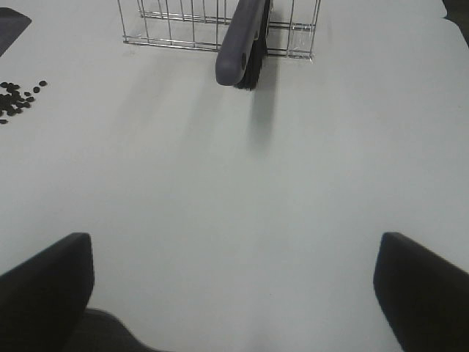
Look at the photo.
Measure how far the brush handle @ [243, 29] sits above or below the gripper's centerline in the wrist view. 0.066 m up.
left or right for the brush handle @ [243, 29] Right.
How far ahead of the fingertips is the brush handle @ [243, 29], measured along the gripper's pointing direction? About 0.297 m.
